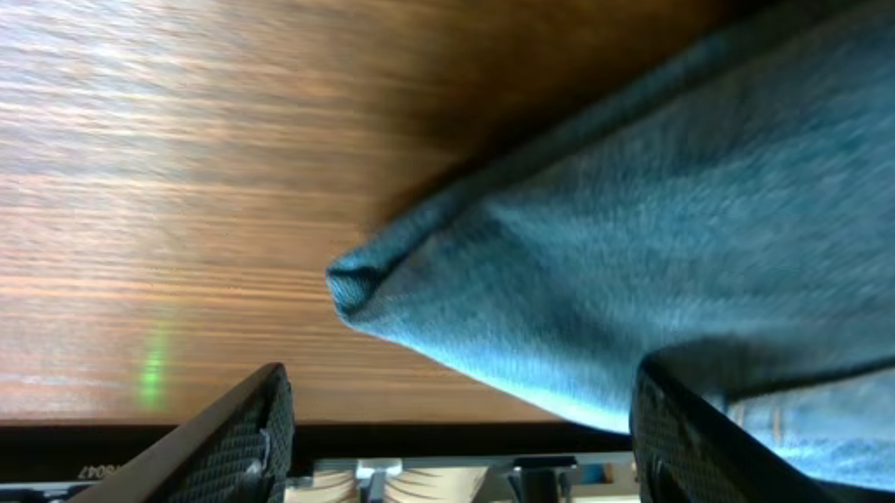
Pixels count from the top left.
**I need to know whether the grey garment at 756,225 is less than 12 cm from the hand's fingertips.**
Yes.

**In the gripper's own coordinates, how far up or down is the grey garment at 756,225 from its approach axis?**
Up 2.4 cm.

